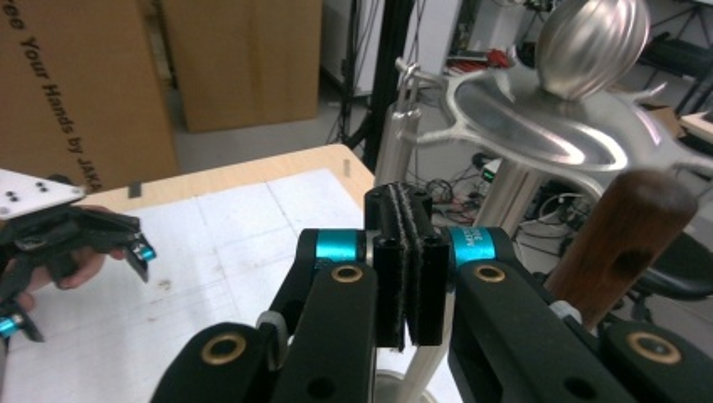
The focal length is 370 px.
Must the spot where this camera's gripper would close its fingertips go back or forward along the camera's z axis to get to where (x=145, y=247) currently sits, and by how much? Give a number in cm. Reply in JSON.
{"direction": "forward", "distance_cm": 27.9}

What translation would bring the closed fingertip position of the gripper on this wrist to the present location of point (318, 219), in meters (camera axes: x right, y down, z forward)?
(-0.076, 0.025, 0.528)

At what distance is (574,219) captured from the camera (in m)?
1.63

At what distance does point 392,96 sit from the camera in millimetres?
1478

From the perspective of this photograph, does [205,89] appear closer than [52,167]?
No

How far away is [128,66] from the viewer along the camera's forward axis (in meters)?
1.19

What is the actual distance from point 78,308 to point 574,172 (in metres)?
0.58

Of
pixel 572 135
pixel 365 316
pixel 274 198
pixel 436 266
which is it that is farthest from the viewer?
pixel 274 198

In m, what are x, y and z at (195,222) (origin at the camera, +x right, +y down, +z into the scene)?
(-0.267, 0.036, 0.603)

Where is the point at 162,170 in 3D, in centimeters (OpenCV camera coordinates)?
(-79.2, -12.4, 148.0)

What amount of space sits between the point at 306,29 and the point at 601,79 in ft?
6.43

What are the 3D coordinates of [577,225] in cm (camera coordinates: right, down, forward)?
(99.4, 11.3, 163.8)

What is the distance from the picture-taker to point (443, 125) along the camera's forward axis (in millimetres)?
2315

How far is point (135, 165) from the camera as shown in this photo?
140.6 centimetres

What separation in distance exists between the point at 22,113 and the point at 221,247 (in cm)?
104.7

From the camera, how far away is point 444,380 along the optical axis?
44.4 cm

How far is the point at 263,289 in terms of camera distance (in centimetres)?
52.0

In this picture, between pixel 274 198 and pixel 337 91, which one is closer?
pixel 274 198

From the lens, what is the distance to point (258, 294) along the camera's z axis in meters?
0.51

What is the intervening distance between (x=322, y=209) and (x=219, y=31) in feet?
4.66

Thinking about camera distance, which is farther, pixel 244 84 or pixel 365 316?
pixel 244 84

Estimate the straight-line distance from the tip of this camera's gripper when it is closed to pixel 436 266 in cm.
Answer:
3.4

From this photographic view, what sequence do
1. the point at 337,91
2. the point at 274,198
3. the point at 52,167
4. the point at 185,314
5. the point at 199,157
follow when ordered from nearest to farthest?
the point at 185,314 < the point at 274,198 < the point at 52,167 < the point at 199,157 < the point at 337,91

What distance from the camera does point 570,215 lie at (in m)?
1.63

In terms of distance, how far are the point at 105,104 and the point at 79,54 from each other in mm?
171

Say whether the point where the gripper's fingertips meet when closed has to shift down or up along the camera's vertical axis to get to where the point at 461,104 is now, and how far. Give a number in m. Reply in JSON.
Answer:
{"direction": "up", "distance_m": 0.045}

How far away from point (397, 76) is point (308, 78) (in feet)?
2.55
